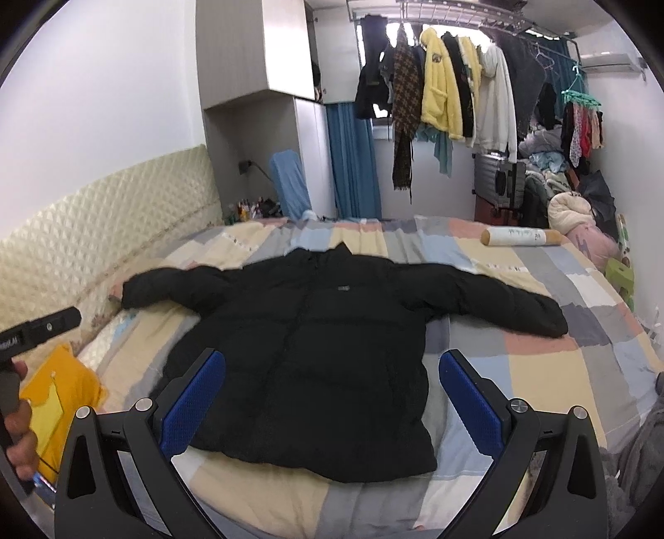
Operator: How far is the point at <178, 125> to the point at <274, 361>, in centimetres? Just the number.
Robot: 141.2
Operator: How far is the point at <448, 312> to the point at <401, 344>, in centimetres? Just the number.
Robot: 15.9
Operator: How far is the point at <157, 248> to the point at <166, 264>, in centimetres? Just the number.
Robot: 22.4
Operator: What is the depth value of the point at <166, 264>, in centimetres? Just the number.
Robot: 82.9
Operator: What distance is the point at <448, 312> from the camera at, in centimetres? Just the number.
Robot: 53.4
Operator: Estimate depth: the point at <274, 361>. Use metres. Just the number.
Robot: 0.458
